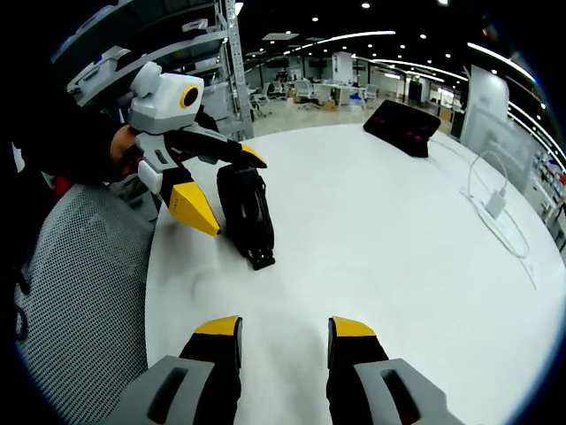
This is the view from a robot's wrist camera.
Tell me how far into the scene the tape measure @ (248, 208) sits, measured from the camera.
Approx. 18.4 cm.

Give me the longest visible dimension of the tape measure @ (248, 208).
Approx. 11.4 cm.

